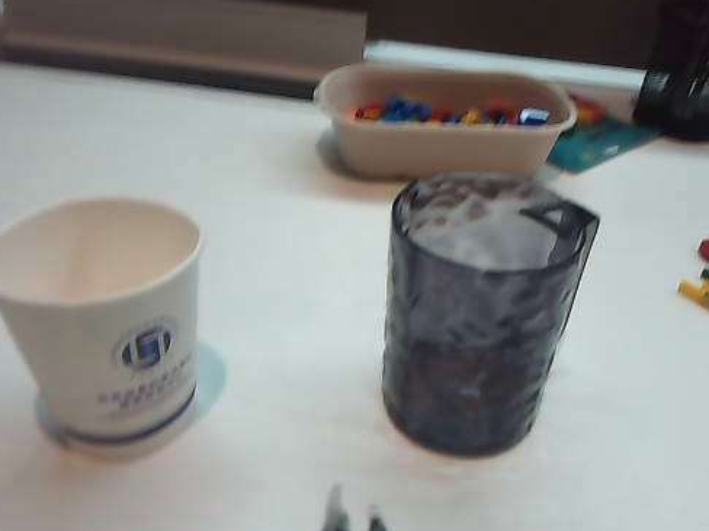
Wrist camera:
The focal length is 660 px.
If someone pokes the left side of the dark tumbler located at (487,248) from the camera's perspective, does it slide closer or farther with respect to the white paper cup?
farther

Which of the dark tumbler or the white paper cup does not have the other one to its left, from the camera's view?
the white paper cup

